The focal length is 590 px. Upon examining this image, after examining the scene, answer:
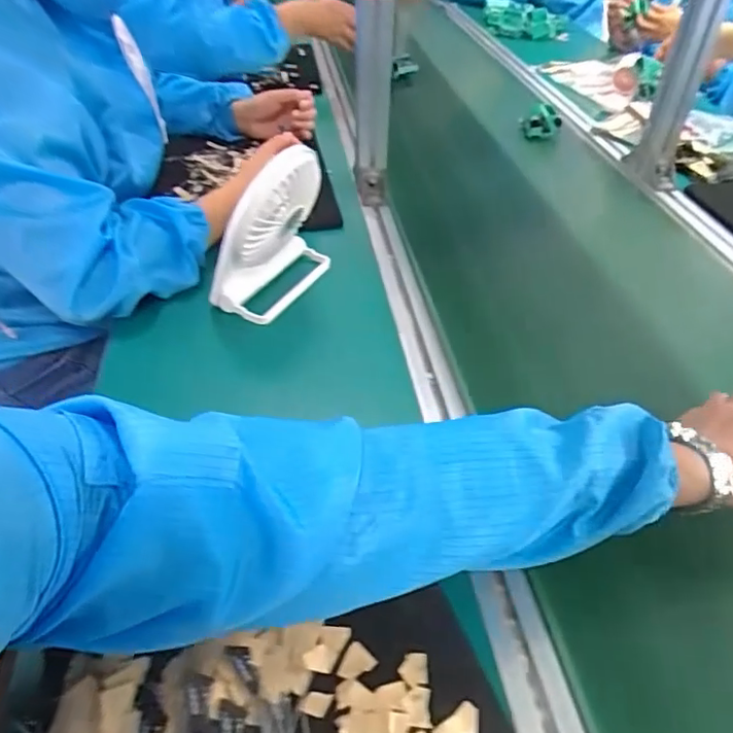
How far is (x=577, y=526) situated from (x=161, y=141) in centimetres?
78.9

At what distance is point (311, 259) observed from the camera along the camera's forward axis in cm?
71.4

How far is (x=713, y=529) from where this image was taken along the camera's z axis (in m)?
0.455

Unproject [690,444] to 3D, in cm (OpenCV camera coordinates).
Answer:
(22.7, 5.4, 41.2)

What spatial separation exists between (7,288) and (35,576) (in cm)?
62.3

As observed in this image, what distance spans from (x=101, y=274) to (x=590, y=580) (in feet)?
1.809

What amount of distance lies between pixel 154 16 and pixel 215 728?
1097mm

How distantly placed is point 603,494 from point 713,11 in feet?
2.224

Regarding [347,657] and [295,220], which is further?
[295,220]

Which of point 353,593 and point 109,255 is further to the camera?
point 109,255

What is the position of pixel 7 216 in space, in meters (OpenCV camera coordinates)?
(-0.347, -0.145, 0.570)

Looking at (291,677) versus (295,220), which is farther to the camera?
(295,220)

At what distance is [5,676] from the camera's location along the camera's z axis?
0.375 metres

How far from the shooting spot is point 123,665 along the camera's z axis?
0.334m

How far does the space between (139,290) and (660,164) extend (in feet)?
2.534

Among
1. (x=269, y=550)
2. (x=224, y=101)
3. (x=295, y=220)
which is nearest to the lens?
(x=269, y=550)

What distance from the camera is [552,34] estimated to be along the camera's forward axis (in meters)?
1.592

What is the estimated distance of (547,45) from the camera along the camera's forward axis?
1.647m

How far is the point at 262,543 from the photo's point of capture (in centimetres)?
27.9

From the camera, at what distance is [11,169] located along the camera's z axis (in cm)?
56.3

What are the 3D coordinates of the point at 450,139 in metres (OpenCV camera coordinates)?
(0.160, -0.434, 1.124)

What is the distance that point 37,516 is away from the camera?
244mm

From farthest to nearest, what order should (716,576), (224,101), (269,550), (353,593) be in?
(224,101)
(716,576)
(353,593)
(269,550)
